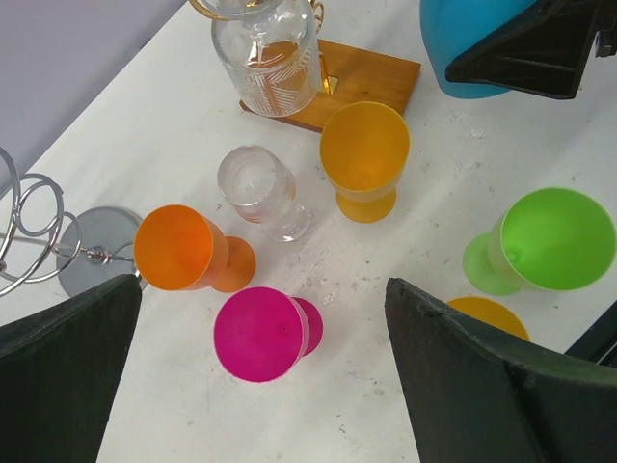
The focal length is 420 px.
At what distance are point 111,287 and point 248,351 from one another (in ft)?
0.845

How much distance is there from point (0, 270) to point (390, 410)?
1.389 ft

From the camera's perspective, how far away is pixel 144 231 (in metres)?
0.400

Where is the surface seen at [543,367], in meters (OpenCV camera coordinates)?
(0.040, 0.023, 0.073)

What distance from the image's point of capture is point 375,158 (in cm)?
40.2

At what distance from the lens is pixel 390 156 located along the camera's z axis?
395mm

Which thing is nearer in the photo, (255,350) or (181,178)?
(255,350)

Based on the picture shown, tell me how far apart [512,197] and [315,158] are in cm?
24.4

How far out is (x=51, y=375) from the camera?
3.42 inches

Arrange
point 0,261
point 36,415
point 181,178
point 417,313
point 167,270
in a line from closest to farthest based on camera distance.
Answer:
1. point 36,415
2. point 417,313
3. point 0,261
4. point 167,270
5. point 181,178

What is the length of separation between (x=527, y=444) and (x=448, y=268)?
0.463m

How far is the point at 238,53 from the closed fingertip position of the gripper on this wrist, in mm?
169

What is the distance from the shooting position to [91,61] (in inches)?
23.42

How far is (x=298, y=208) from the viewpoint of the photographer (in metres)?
0.540

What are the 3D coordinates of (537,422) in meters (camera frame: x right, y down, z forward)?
(0.034, 0.029, 0.064)

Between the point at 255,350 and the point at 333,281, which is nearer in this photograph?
the point at 255,350

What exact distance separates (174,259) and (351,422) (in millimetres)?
281

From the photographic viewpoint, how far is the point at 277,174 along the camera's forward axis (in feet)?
1.231

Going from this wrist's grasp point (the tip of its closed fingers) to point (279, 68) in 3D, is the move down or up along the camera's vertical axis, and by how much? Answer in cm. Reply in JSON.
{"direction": "up", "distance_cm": 12.1}

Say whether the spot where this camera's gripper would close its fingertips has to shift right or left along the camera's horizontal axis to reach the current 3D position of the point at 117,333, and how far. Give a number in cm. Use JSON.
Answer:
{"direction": "left", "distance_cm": 4.2}

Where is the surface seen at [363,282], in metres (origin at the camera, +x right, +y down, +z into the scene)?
(0.067, 0.062, 0.521)

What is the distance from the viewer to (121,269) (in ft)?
1.811

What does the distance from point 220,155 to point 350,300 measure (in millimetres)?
266

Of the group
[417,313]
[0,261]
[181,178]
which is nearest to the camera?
[417,313]

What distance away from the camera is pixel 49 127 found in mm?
615

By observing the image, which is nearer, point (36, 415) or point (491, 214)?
point (36, 415)

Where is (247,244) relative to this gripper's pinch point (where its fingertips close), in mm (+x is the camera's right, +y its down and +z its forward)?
(-65, -1, 401)
